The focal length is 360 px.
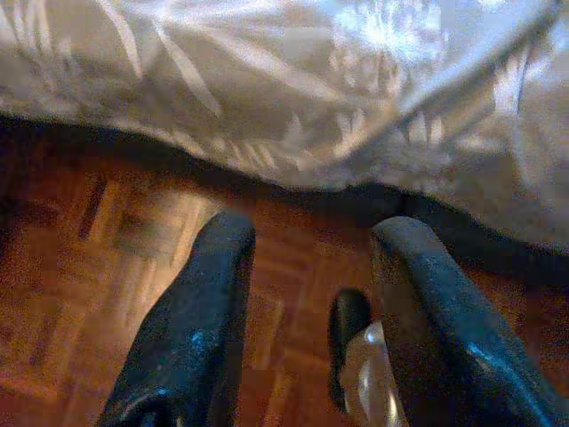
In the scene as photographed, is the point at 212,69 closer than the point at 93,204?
Yes

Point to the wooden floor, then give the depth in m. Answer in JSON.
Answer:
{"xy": [108, 268], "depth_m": 0.681}

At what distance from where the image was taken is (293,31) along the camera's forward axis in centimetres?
26.8

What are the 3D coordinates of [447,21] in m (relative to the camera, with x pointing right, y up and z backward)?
(0.114, 0.137, -0.252)

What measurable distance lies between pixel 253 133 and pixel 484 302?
286 mm

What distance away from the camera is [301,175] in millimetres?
369

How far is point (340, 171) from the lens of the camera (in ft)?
1.153

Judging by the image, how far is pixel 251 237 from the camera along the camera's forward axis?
9.2cm

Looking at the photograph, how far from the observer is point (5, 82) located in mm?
363

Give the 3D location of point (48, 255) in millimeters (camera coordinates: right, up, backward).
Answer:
(-468, -80, -696)

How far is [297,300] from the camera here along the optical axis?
2.158 feet

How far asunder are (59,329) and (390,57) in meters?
0.730

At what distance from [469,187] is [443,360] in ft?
1.001

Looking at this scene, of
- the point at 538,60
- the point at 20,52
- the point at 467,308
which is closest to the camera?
the point at 467,308

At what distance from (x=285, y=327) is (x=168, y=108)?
1.488 ft

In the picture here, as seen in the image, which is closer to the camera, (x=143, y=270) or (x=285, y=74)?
(x=285, y=74)

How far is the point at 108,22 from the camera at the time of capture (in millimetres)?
291

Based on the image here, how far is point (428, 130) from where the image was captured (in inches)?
10.75
